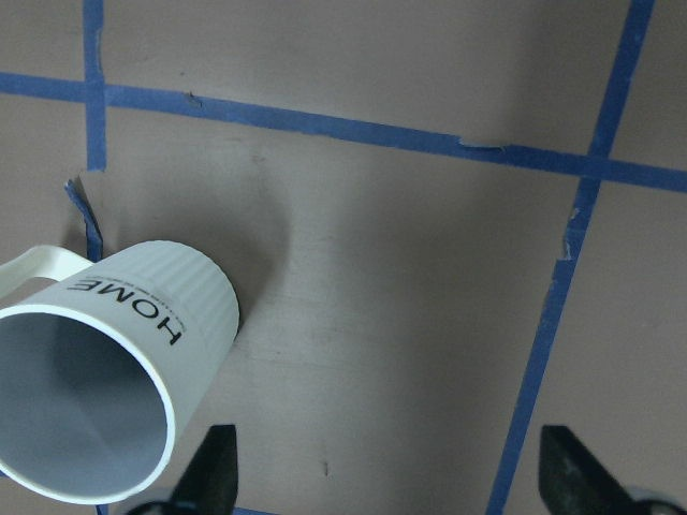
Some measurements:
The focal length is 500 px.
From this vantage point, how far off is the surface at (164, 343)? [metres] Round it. The camera is 0.18 m from the surface at (164, 343).
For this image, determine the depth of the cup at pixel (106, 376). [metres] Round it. 0.25 m, roughly.
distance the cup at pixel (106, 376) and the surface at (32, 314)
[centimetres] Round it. Close to 6 cm.
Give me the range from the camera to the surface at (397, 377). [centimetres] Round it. The camera is 27 cm from the surface at (397, 377).
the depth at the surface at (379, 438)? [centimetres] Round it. It's roughly 29 cm from the lens.
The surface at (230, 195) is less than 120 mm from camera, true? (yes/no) no
